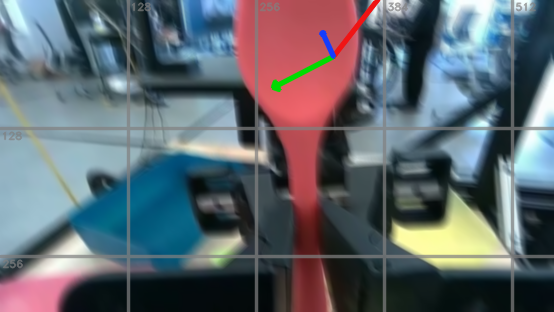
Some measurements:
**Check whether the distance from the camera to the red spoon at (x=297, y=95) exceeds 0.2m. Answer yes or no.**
no

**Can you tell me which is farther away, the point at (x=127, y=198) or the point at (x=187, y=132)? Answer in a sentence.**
Checking the point at (x=127, y=198) against the point at (x=187, y=132), the farther from the camera turns out to be the point at (x=187, y=132).

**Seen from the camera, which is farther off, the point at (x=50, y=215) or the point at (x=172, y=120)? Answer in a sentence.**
Comparing how far the point at (x=50, y=215) and the point at (x=172, y=120) are from the camera, the farther is the point at (x=172, y=120).

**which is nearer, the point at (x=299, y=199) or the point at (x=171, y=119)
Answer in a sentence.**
In the depth comparison of the point at (x=299, y=199) and the point at (x=171, y=119), the closer one is the point at (x=299, y=199).

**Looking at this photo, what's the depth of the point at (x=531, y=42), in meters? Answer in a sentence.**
The z-distance from the camera to the point at (x=531, y=42) is 0.40m.

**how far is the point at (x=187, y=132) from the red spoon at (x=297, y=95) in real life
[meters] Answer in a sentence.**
The straight-line distance between the red spoon at (x=297, y=95) and the point at (x=187, y=132) is 3.24m.

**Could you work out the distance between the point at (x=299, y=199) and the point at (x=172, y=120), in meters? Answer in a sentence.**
The segment joining the point at (x=299, y=199) and the point at (x=172, y=120) has a length of 3.69m.

